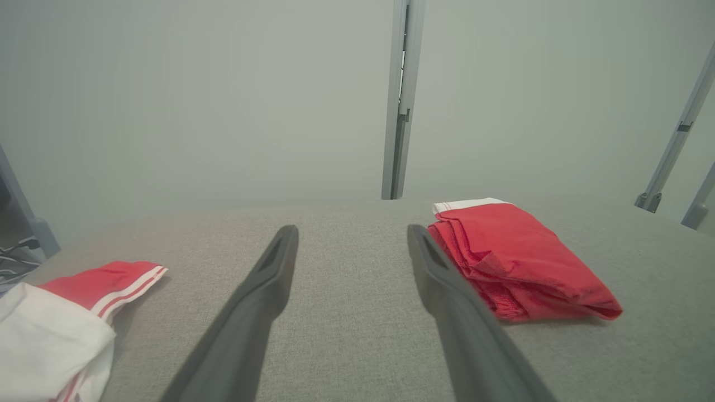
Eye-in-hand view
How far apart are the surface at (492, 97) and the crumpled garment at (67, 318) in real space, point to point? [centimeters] 90.4 centimeters
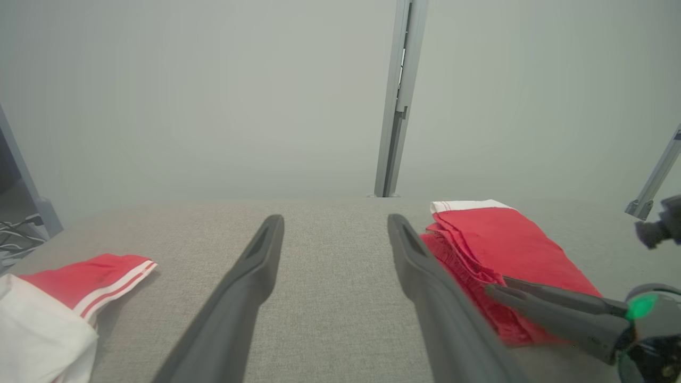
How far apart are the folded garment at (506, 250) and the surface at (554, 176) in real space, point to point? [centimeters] 81.3 centimeters
